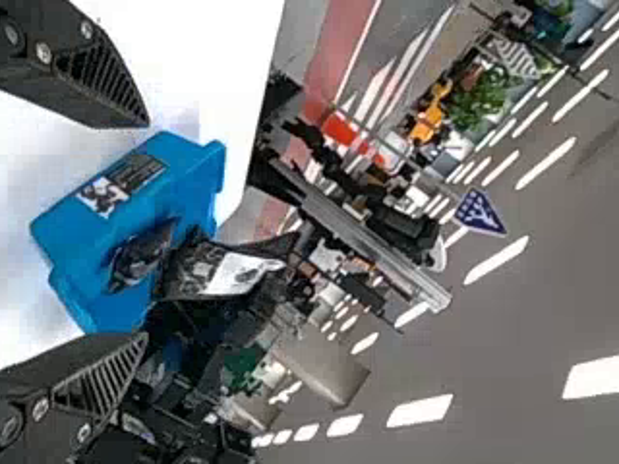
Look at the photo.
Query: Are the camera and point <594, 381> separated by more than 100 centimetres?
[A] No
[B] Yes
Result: B
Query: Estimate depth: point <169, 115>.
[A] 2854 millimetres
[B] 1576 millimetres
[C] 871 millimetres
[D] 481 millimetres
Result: D
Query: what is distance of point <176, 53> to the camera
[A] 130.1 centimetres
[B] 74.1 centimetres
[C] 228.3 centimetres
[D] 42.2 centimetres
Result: D
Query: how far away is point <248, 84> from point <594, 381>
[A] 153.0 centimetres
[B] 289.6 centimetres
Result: B
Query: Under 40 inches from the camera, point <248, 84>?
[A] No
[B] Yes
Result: B
